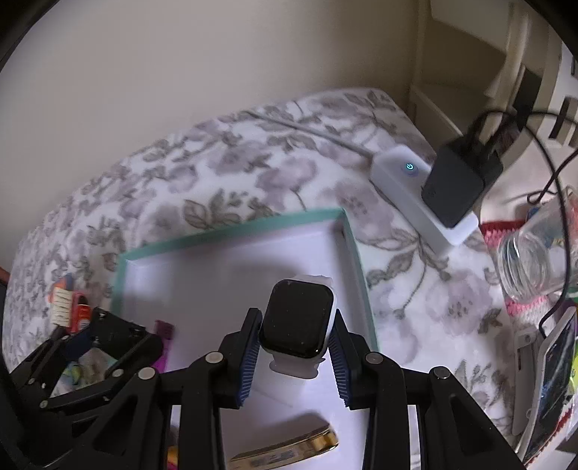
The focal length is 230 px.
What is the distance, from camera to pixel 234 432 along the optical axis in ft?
0.424

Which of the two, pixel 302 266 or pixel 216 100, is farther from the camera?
pixel 216 100

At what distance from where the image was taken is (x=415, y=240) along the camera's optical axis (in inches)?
7.39

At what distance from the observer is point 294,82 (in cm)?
33.3

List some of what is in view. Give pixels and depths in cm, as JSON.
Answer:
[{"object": "watch", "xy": [296, 323], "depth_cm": 9.5}]

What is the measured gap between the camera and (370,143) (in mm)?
257

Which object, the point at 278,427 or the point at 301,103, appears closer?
the point at 278,427

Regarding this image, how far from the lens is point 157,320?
0.578 feet

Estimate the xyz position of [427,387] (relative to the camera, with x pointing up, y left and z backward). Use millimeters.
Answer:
(-52, -49, -56)

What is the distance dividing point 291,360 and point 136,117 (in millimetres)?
454

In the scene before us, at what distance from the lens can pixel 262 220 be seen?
0.187m

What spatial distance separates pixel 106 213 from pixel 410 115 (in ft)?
1.900

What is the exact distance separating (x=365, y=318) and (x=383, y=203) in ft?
0.380

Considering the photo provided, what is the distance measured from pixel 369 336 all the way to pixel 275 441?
0.111 metres

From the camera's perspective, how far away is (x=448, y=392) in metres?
0.048

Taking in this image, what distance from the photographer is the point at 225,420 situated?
13.5 centimetres

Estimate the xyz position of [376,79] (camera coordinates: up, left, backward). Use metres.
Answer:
(0.290, -0.158, -0.332)

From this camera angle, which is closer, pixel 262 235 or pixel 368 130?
pixel 262 235
